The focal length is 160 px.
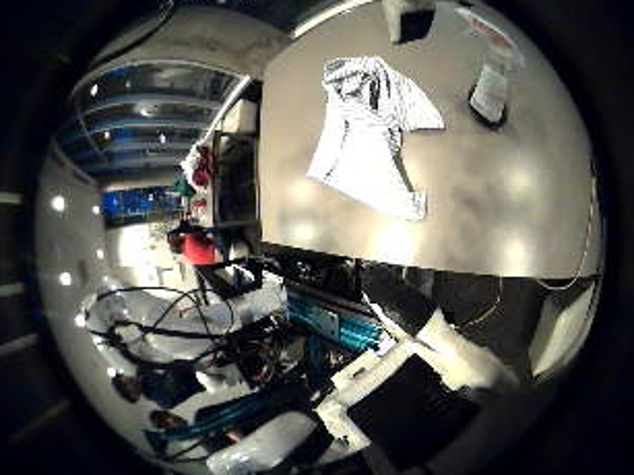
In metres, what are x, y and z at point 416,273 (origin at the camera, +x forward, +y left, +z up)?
(0.603, -0.429, -0.161)

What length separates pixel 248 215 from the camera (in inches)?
77.29

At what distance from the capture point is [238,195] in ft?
6.841

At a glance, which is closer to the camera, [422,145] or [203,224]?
[422,145]

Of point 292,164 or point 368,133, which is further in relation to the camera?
point 292,164

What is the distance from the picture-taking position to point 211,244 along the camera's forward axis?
5.831 ft

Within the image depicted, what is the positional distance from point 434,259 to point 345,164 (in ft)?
0.967

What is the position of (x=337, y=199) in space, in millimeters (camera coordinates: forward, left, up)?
(402, -54, 100)

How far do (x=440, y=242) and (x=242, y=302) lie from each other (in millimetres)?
541

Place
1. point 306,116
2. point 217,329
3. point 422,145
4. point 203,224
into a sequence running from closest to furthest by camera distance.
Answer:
1. point 422,145
2. point 217,329
3. point 306,116
4. point 203,224

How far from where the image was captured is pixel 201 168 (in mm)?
1200

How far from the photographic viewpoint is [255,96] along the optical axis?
1.592 meters

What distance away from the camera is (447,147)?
21.8 cm

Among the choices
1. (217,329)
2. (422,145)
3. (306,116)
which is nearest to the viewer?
(422,145)

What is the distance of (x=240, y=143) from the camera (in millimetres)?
1933

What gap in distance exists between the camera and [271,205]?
23.60 inches

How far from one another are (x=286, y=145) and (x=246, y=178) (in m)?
1.680

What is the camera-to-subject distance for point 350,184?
35.9 centimetres

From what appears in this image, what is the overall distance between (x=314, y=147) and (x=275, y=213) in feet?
0.932

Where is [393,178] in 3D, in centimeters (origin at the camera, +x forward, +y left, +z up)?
(24.8, -13.4, 10.3)

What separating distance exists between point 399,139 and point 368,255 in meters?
0.271

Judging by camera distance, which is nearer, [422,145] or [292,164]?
[422,145]

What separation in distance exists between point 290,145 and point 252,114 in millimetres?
1737
